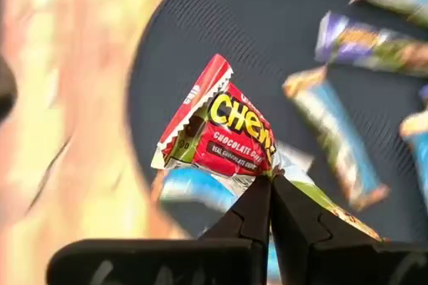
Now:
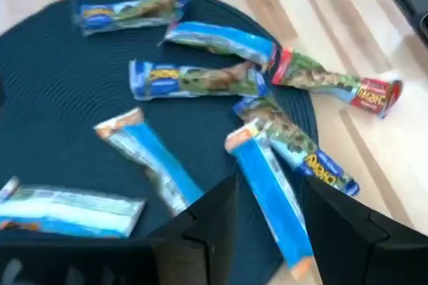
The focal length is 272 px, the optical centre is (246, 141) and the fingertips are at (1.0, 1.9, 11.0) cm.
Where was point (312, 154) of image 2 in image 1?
out of view
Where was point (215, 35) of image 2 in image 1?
[427, 3]
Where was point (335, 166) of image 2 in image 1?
out of view
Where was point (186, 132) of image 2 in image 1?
[363, 105]
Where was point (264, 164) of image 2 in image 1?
out of view
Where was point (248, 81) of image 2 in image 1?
out of view
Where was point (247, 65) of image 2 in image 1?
out of view
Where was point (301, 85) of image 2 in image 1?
out of view
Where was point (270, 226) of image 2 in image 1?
out of view
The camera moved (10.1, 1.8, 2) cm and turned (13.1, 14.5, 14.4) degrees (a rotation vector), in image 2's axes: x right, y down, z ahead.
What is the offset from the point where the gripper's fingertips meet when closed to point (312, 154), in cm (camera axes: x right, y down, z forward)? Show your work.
Match in image 1: out of view, so can't triangulate
Depth ≈ 25.3 cm
Right of the camera = (x − centre x) × depth ÷ focal length = (312 − 246) × 25.3 ÷ 272 = 6.1 cm
Down from the camera = (y − centre y) × depth ÷ focal length = (154 − 141) × 25.3 ÷ 272 = 1.2 cm
From the fingertips = (right, down, depth) − fingertips = (6.1, 1.2, 25.3) − (1.0, 1.9, 11.0) = (5.1, -0.7, 14.3) cm
Between the fingers? no
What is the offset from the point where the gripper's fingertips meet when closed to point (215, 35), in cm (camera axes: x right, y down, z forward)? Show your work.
Match in image 1: (427, 3)
Lens distortion: small
Without the rotation = (427, 3) rotated by (-13.1, -14.5, -14.4) degrees = (306, 59)
Disparity in x = 306 − 215 = 91 px
Pixels from centre = 306 − 246 = 60 px
Depth = (focal length × move right − pixels from centre × move ahead) ÷ disparity = (272 × 10.1 − 60 × 2) ÷ 91 = (2747.2 − 120) ÷ 91 = 2627.2 ÷ 91 = 28.9 cm
Right of the camera = (x − centre x) × depth ÷ focal length = (215 − 246) × 28.9 ÷ 272 = -3.3 cm
Down from the camera = (y − centre y) × depth ÷ focal length = (35 − 141) × 28.9 ÷ 272 = -11.3 cm
From the fingertips = (right, down, depth) − fingertips = (-3.3, -11.3, 28.9) − (1.0, 1.9, 11.0) = (-4.3, -13.2, 17.9) cm
Between the fingers? no
